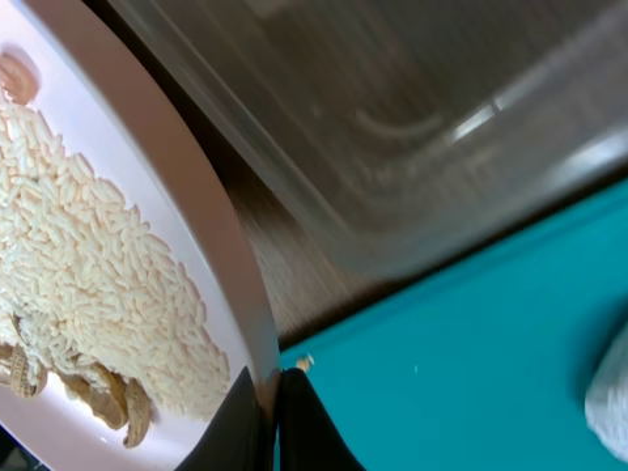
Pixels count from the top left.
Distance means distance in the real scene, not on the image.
The vector from pixel (257, 323) to pixel (340, 357) has a length of 18.4 cm.
Of pixel (340, 357) and pixel (257, 323), the shallower in depth is pixel (257, 323).
The z-distance from the camera to pixel (486, 314) is 22.6 cm.
The distance from the camera to pixel (240, 399) is 7.4 cm.
